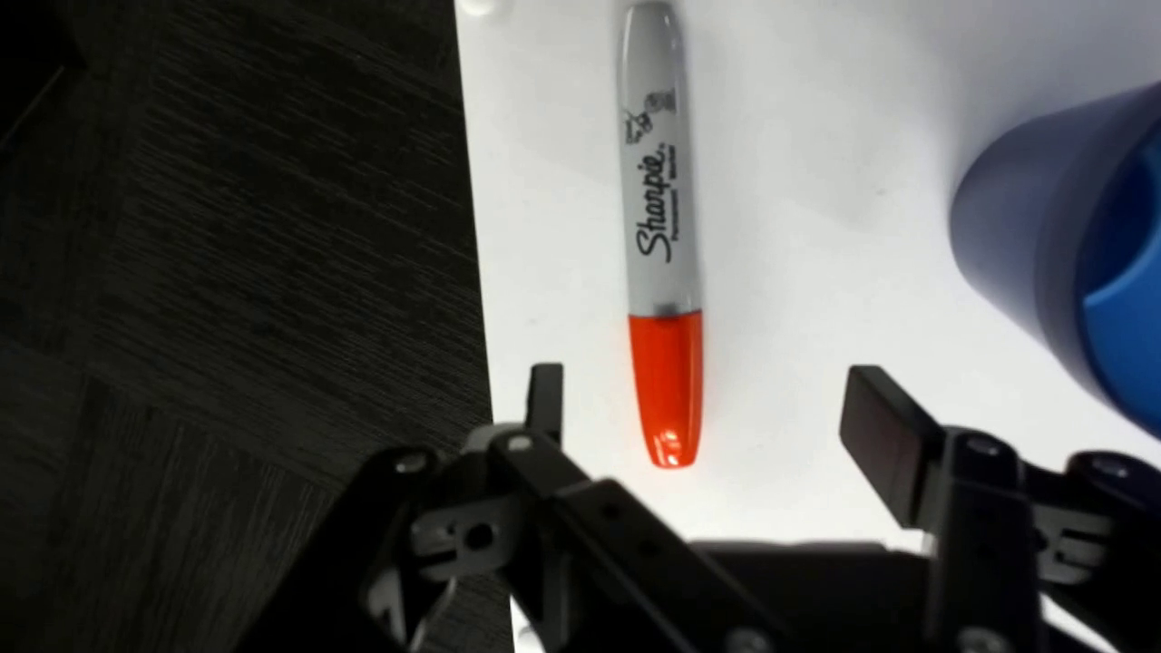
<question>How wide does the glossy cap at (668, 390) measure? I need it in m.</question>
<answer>0.021 m</answer>
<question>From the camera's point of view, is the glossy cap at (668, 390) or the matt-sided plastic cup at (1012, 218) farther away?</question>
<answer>the glossy cap</answer>
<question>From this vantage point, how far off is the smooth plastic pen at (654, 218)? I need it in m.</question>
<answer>0.201 m</answer>
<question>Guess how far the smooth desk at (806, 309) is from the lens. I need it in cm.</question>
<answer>20.7 cm</answer>
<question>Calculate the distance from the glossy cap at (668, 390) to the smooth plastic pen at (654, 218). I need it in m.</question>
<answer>0.055 m</answer>
